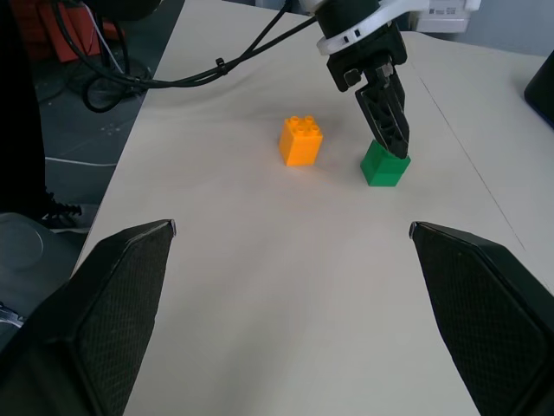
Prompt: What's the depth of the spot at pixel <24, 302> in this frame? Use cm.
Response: 36.9 centimetres.

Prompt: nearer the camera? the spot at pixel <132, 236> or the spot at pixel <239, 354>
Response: The spot at pixel <132, 236>.

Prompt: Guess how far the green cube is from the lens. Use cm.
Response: 33.2 centimetres.

